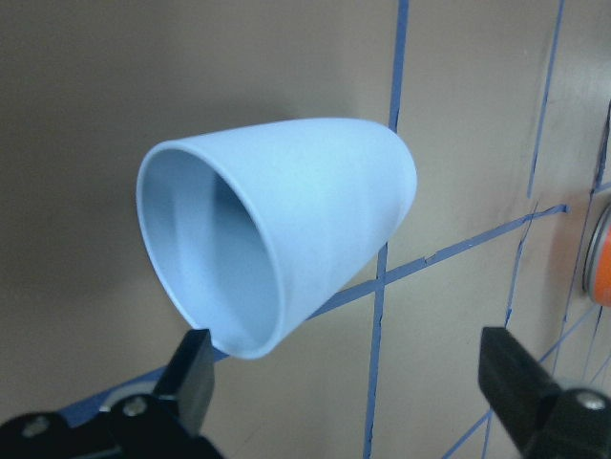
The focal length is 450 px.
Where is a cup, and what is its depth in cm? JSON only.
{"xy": [262, 217], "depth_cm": 13.1}
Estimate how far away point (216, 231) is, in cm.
19.6
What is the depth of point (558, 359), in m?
0.716
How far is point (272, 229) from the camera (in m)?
0.133
